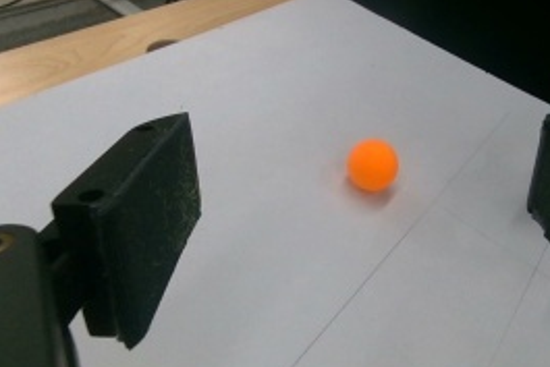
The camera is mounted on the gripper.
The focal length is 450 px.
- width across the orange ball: 3.8 cm
